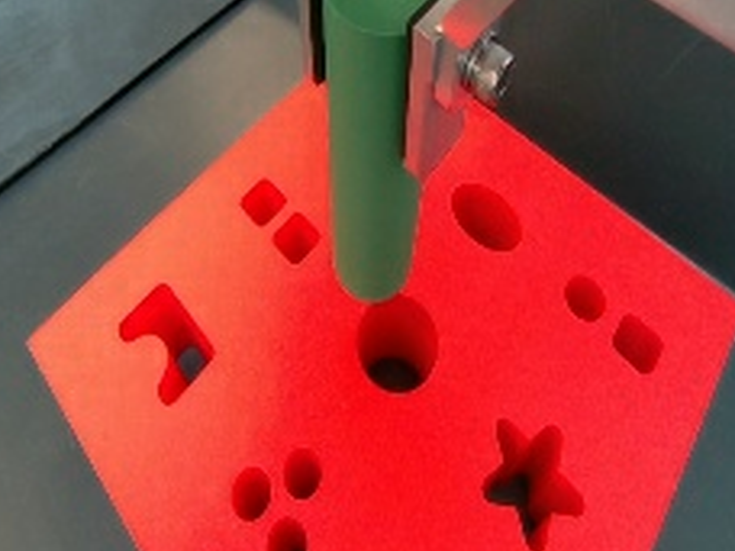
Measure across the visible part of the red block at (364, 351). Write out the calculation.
Real size ~ 30.1 cm
Endpoints: (33, 351), (726, 351)
Size in the image = 726 - 33 = 693 px
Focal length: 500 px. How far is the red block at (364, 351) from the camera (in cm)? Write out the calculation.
Depth = focal length * real size / size in the image = 500 * 30.1 / 693 = 21.7 cm
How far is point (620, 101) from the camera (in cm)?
29.3
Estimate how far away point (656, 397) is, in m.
0.206
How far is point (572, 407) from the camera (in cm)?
20.4
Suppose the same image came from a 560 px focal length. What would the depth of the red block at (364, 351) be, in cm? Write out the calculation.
Depth = focal length * real size / size in the image = 560 * 30.1 / 693 = 24.3 cm
